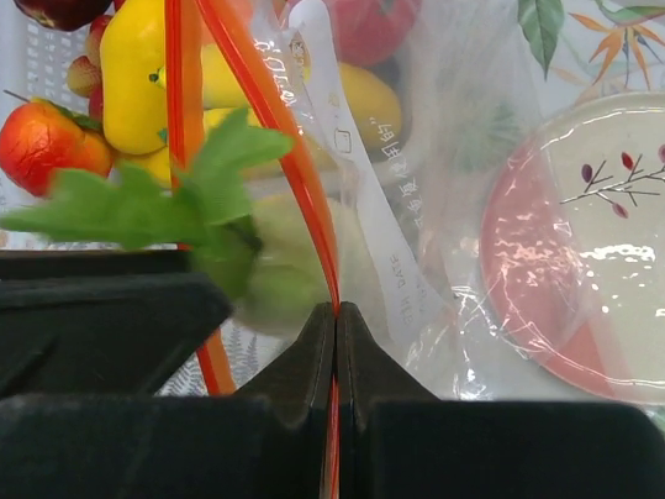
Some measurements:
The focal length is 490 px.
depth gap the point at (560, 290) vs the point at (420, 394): 255 millimeters
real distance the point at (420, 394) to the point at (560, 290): 293 millimeters
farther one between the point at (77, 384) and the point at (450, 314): the point at (450, 314)
